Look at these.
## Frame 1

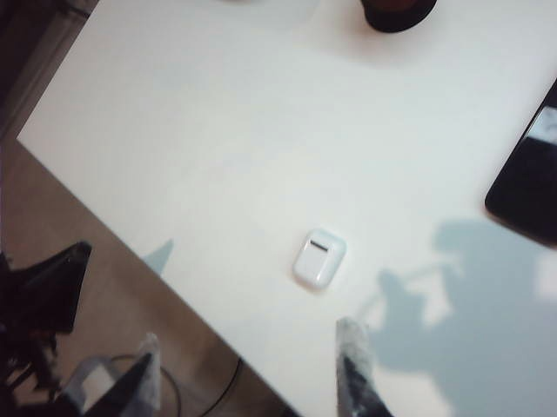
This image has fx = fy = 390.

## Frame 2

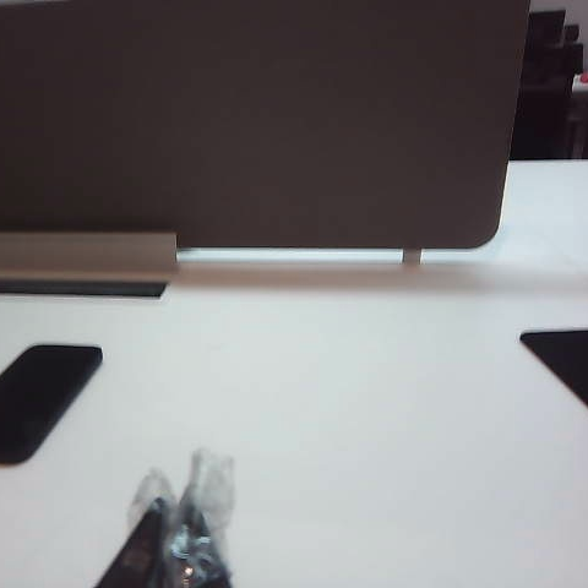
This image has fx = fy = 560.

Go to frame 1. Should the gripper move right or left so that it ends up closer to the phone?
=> right
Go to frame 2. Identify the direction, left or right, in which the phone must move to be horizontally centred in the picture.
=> right
